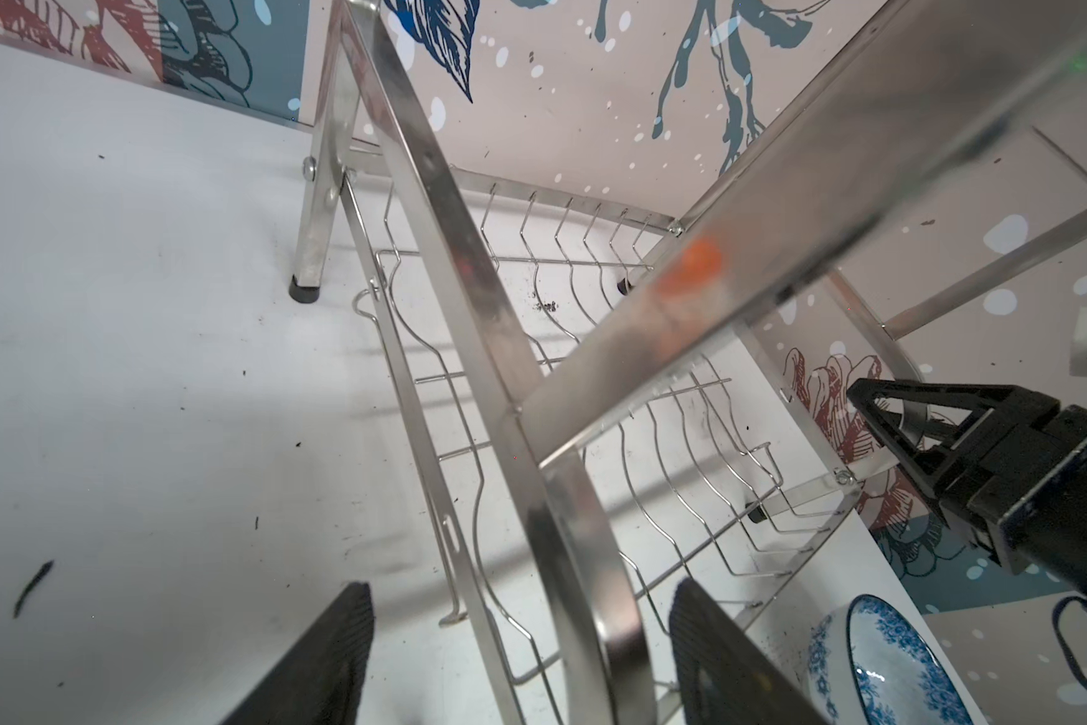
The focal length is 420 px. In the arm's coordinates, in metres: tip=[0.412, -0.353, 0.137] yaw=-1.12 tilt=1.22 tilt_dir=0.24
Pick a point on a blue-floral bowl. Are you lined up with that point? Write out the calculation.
Blue-floral bowl: at (880, 687)
Going straight down, the gripper lands at: (515, 601)
Error right in the image ~ 0.349 m
Error up in the image ~ 0.001 m
Image right, in the arm's axes = (cos(yaw), sin(yaw)) = (cos(-1.12), sin(-1.12)) = (0.436, -0.900)
Image up, in the arm's axes = (-sin(yaw), cos(yaw)) = (0.900, 0.436)
Move = error right * image right + error up * image up = 0.349 * (0.436, -0.900) + 0.001 * (0.900, 0.436) = (0.153, -0.314) m
Goal = tip + move = (0.412, -0.353) + (0.153, -0.314) = (0.565, -0.667) m
Distance to move = sqrt(0.153**2 + (-0.314)**2) = 0.349 m
Lined up (within 0.02 m)? 0.349 >= 0.02, so no
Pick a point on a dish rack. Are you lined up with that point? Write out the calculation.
Dish rack: at (652, 501)
Going straight down, the gripper lands at: (515, 601)
Error right in the image ~ 0.183 m
Error up in the image ~ 0.102 m
Image right, in the arm's axes = (cos(yaw), sin(yaw)) = (cos(-1.12), sin(-1.12)) = (0.436, -0.900)
Image up, in the arm's axes = (-sin(yaw), cos(yaw)) = (0.900, 0.436)
Move = error right * image right + error up * image up = 0.183 * (0.436, -0.900) + 0.102 * (0.900, 0.436) = (0.172, -0.120) m
Goal = tip + move = (0.412, -0.353) + (0.172, -0.120) = (0.584, -0.473) m
Distance to move = sqrt(0.172**2 + (-0.120)**2) = 0.210 m
Lined up (within 0.02 m)? 0.210 >= 0.02, so no
